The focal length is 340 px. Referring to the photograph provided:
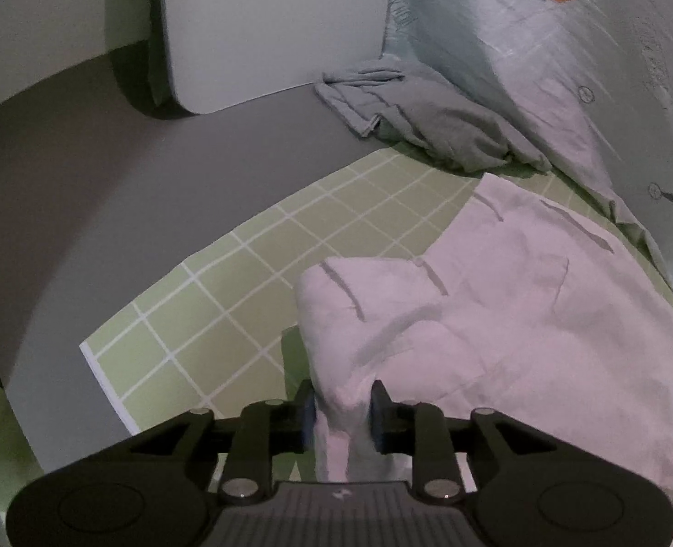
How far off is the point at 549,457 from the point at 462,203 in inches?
12.20

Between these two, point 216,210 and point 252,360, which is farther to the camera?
point 216,210

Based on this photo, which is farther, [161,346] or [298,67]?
[298,67]

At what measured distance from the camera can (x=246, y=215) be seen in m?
0.277

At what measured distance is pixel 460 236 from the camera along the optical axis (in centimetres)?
28.2

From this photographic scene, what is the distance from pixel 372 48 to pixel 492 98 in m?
0.212

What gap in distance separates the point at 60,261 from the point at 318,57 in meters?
0.421

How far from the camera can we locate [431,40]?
471mm

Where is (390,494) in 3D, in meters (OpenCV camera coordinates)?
(0.010, 0.041, 0.054)

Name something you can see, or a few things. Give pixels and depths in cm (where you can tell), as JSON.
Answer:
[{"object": "pale pink crumpled cotton garment", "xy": [501, 313]}, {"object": "green grid-lined mat", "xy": [231, 295], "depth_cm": 23.1}, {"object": "rumpled grey cloth", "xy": [423, 112], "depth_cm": 34.6}]

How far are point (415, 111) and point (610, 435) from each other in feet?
1.205

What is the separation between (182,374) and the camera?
0.635 ft

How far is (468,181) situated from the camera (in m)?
0.358

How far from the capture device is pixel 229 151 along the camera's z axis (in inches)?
12.80

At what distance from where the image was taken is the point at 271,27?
14.06 inches

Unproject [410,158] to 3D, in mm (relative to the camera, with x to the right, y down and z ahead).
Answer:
(82, -129, 363)

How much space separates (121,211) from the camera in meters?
0.264
